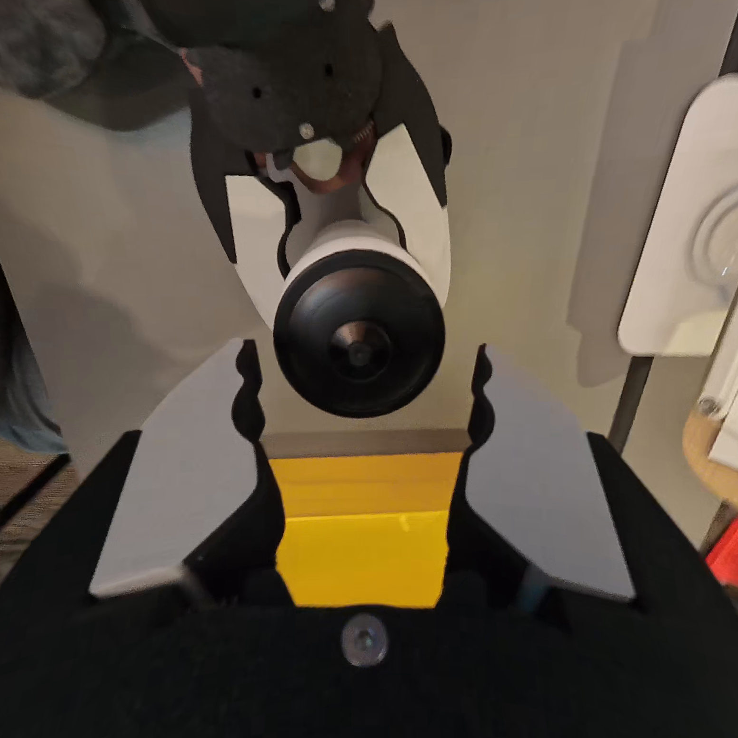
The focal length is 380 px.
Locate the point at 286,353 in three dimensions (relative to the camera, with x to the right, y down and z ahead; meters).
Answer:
(-0.031, -0.006, 0.143)

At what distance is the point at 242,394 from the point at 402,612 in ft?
0.211

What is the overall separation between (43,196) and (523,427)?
387 millimetres

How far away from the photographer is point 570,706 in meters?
0.043

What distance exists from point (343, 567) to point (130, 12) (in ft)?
1.733

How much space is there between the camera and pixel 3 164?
0.950 feet

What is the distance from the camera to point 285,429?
39.7cm

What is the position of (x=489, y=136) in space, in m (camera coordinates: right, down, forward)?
(0.096, -0.185, 0.309)

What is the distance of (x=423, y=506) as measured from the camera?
1.083 ft

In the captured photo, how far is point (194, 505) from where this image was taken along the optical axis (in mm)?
70

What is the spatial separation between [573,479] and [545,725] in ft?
0.145

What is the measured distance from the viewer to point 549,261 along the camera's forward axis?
1.153ft

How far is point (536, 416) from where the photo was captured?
0.092 metres

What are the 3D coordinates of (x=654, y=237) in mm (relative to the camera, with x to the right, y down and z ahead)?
(256, -117, 346)

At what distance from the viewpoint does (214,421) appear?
88mm

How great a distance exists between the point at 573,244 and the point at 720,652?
14.07 inches

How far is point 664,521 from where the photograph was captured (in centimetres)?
6.8
